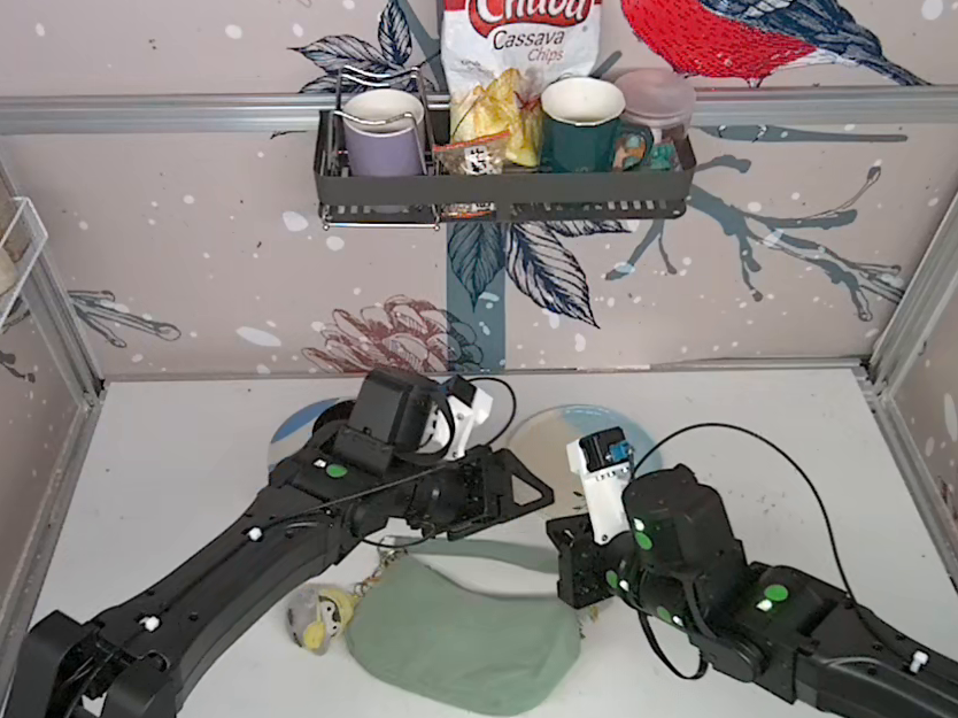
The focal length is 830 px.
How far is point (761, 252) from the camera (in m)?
1.164
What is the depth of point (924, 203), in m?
1.099
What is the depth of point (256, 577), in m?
0.541
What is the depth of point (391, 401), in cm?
65.9
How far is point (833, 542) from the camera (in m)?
0.621
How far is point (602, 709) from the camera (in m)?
0.908
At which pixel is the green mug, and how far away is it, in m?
(585, 123), 0.812 m
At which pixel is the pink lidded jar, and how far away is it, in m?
(661, 102), 0.860 m
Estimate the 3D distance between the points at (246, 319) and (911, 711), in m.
0.980
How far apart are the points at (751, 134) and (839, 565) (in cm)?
64.1
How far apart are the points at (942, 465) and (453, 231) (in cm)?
74.5
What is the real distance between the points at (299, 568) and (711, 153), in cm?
77.4
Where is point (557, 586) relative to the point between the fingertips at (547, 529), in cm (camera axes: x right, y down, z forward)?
-0.1, 4.2, -7.9
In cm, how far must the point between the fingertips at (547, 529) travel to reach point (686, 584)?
22.2
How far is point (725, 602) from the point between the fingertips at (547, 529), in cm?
22.4
